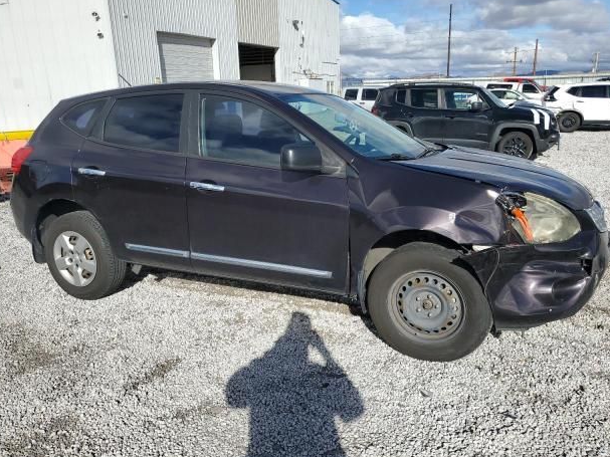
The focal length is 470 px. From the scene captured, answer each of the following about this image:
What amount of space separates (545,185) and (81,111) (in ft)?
12.1

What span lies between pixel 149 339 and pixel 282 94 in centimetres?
210

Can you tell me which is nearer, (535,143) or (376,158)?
(376,158)

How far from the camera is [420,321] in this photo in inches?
122

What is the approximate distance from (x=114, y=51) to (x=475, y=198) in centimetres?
1309

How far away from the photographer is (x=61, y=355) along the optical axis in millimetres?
3373

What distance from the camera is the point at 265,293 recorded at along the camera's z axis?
13.8 ft

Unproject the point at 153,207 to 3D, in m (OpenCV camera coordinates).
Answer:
(-1.18, -0.16, 3.68)

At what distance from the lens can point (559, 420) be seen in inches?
100

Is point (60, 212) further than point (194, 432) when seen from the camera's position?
Yes

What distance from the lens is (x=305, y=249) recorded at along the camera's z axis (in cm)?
328

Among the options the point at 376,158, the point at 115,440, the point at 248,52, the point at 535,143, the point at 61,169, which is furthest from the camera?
the point at 248,52

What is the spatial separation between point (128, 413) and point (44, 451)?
436 mm

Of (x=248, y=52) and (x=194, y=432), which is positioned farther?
(x=248, y=52)

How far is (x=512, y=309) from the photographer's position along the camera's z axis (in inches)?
111

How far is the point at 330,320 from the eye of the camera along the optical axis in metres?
3.71

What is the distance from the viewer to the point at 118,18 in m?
13.5

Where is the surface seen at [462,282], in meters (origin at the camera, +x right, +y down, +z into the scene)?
(0.98, 0.34, 2.91)

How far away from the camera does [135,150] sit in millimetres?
3757

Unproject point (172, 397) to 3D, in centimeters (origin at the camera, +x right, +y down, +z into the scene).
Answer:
(-80, 102, 286)

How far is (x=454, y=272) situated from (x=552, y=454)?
1.07 m

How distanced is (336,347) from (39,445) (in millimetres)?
1852

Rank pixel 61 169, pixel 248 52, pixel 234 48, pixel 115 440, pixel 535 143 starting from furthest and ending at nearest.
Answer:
pixel 248 52
pixel 234 48
pixel 535 143
pixel 61 169
pixel 115 440
